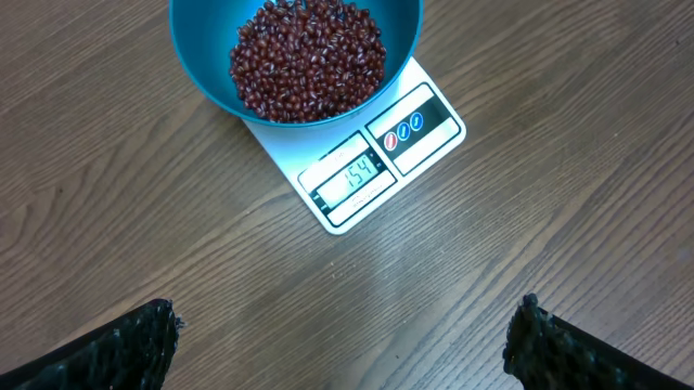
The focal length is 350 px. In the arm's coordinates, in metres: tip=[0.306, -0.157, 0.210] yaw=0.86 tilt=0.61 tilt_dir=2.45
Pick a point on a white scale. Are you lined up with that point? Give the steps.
White scale: at (416, 129)
Spot straight below the gripper: (348, 271)
Gap right in the picture ≈ 0.057 m
Gap up in the picture ≈ 0.123 m
Picture right, in the arm's axes = (cos(yaw), sin(yaw)) = (cos(0.86), sin(0.86)) = (0.652, 0.758)
Picture up, in the arm's axes = (-sin(yaw), cos(yaw)) = (-0.758, 0.652)
Move = gap right × picture right + gap up × picture up = 0.057 × (0.652, 0.758) + 0.123 × (-0.758, 0.652) = (-0.056, 0.123) m
Target = tip + move = (0.306, -0.157) + (-0.056, 0.123) = (0.250, -0.034) m
Length of the move = √((-0.056)² + 0.123²) = 0.135 m
Lined up (within 0.02 m)? 0.135 ≥ 0.02, so no
